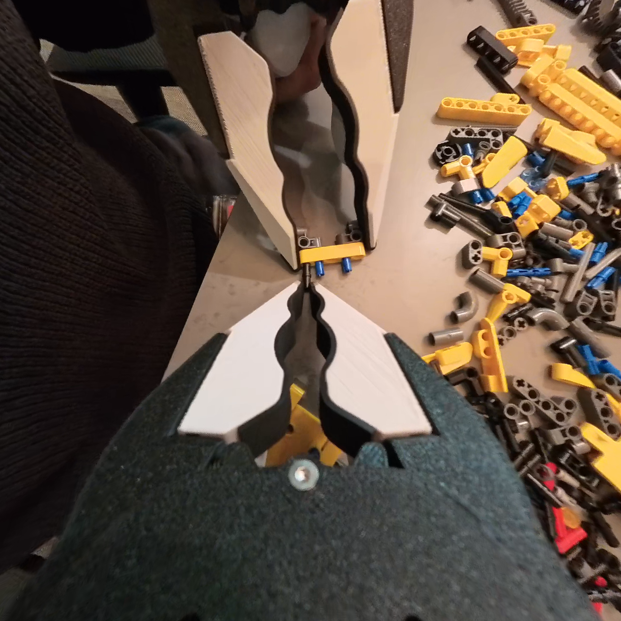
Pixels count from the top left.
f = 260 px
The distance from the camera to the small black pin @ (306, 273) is 15.6 cm.
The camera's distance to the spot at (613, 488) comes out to 12.9 cm.
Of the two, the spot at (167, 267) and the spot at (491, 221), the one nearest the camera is the spot at (491, 221).
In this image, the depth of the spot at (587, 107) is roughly 16.4 cm.
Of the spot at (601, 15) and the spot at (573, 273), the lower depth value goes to the spot at (573, 273).
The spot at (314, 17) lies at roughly 12.2 cm from the camera.
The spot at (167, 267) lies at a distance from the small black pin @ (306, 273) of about 13.8 cm.
